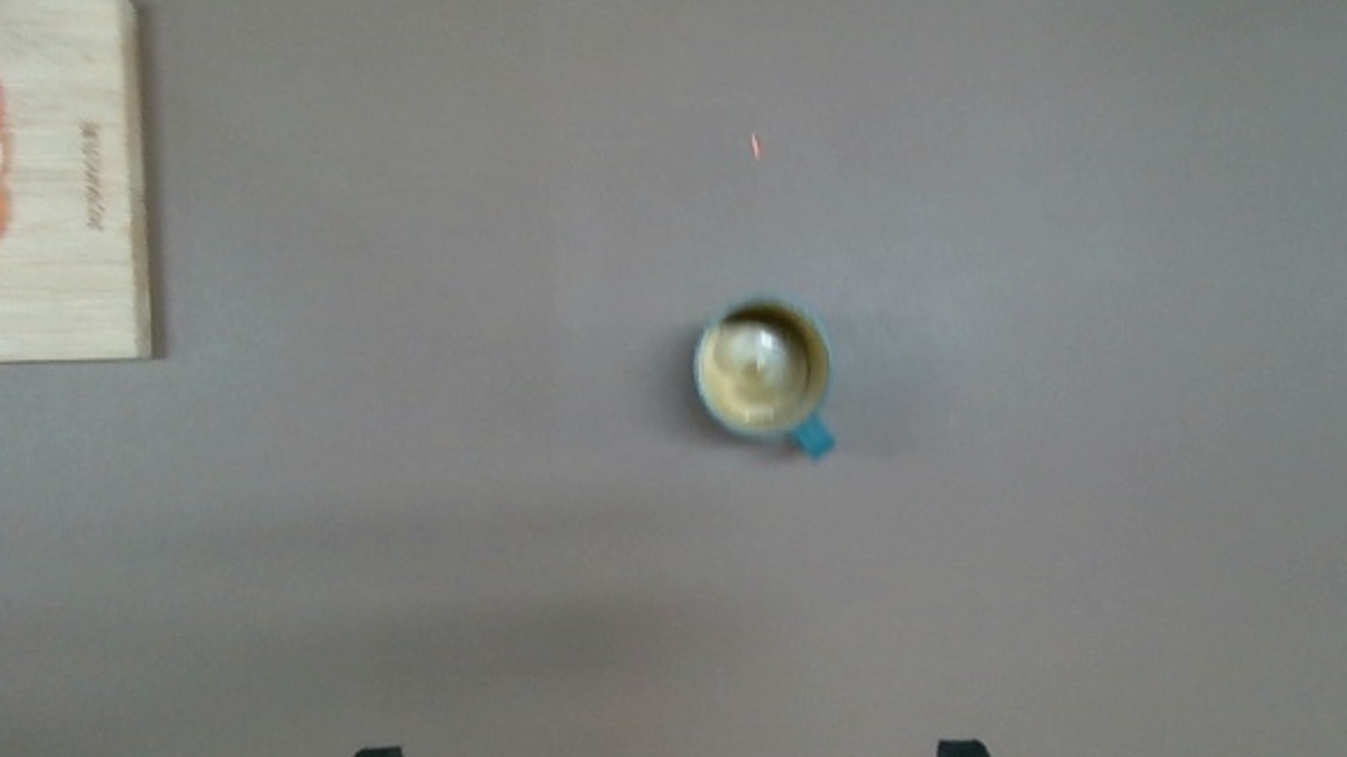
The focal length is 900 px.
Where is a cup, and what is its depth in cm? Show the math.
Pixel: (765, 365)
Edges: (764, 298), (764, 440)
Span in the image = 440 - 298 = 142 px
Physical span ≈ 9.4 cm
Depth = focal length × physical span / span in the image = 900 × 9.4 / 142 = 59.6 cm
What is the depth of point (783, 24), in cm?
60.3
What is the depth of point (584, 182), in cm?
60.8
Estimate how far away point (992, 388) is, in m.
0.620
